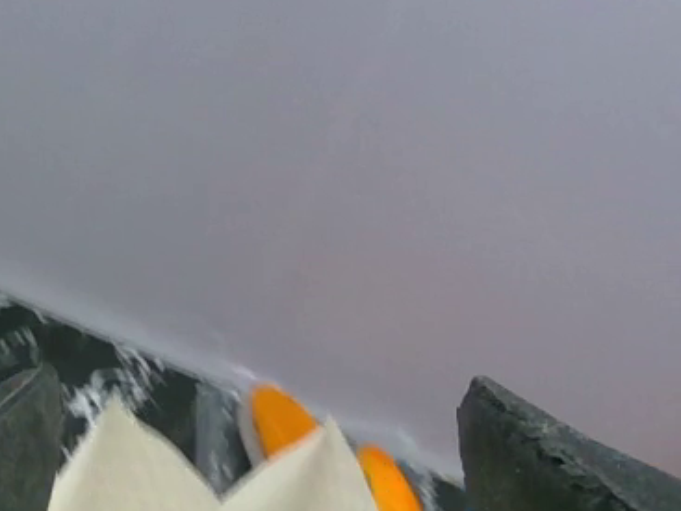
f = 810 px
The range from the camera to point (357,387) is 0.84 m.
Point (214,379) has a depth from the camera of 0.81 m.
Measured in 3D, the distance from point (496,41) to point (214,379) is 0.42 m.
Point (535,487) appears at a camera distance of 0.11 m.
From the look of it, point (392,322) is 0.79 m from the camera.
Relative to the camera, point (28,478) sits at a depth of 0.13 m.
